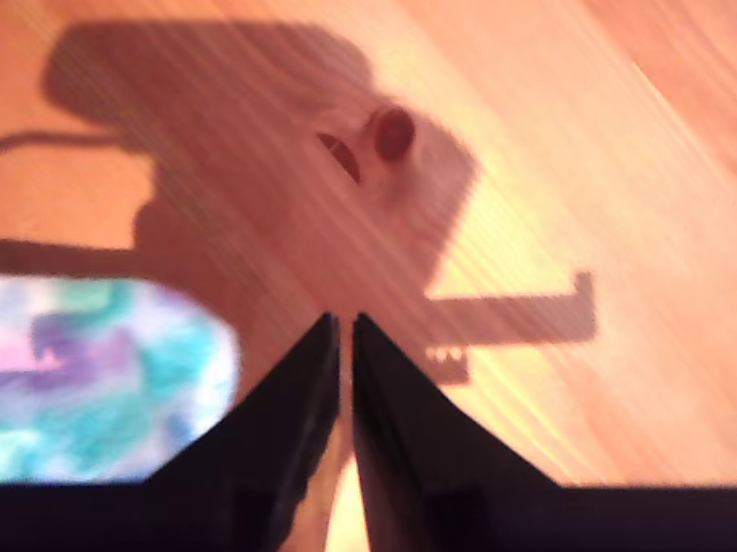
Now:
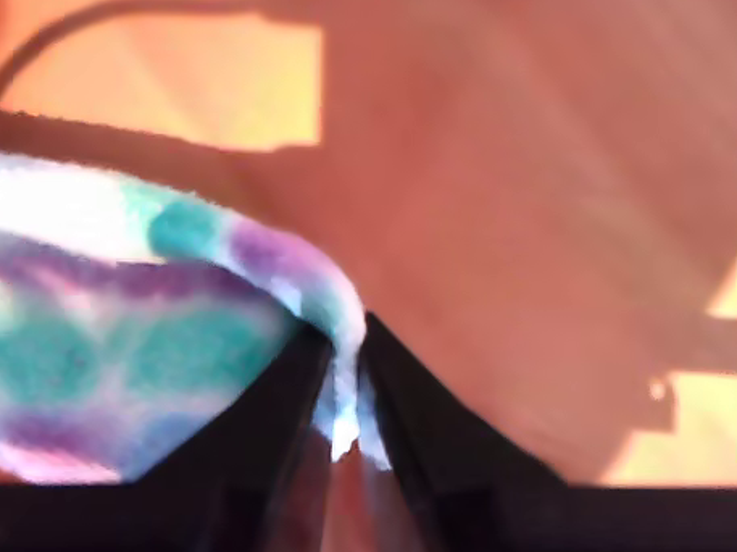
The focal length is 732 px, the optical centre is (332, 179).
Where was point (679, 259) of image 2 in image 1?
hidden
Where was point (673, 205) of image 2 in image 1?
hidden
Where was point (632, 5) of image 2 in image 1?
[333, 239]
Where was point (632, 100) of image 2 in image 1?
[338, 299]
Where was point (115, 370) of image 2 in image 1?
out of view
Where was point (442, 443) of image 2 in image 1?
on the gripper
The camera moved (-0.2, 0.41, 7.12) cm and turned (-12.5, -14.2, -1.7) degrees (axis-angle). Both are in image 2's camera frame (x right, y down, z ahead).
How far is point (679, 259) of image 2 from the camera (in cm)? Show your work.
Same point in image 1: hidden, so can't triangulate
Estimated depth ≈ 13.8 cm
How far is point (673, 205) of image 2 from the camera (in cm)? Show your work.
Same point in image 1: hidden, so can't triangulate
Estimated depth ≈ 13.8 cm
